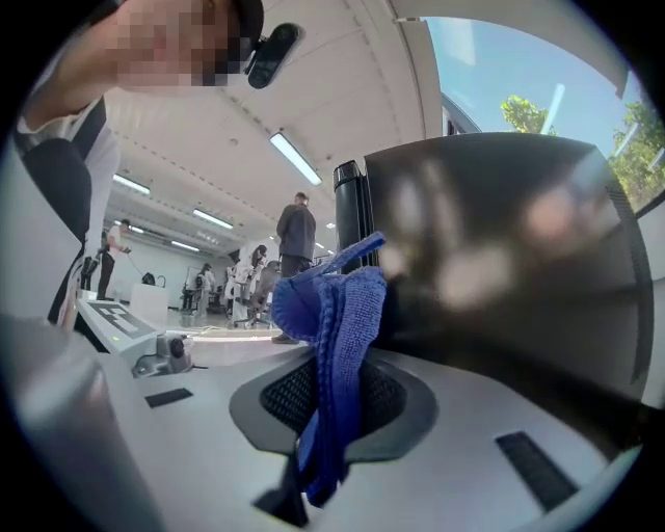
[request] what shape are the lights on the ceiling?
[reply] they're long, thin rectangles.
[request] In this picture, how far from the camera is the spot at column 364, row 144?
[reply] 7.6ft
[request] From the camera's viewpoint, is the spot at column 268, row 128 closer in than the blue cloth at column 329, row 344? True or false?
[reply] false
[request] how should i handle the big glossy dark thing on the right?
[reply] be gentle and avoid pressing or scraping its shiny surface.
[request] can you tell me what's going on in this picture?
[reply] a blue cloth hangs in front of the camera next to a large shiny black panel, with several people in a bright white room behind.
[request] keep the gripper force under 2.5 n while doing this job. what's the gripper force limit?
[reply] 2.5 n
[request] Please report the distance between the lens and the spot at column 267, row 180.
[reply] 9.8ft
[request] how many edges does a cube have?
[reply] twelve edges
